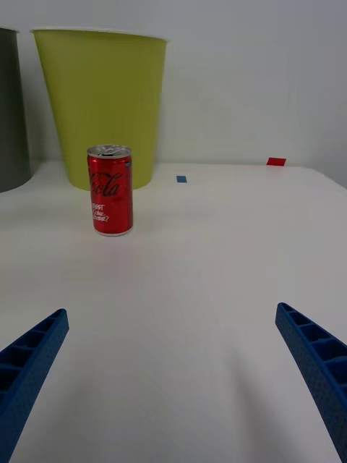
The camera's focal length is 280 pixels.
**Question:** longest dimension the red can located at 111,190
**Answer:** 11.0 centimeters

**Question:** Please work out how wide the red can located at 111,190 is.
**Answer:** 4.9 centimeters

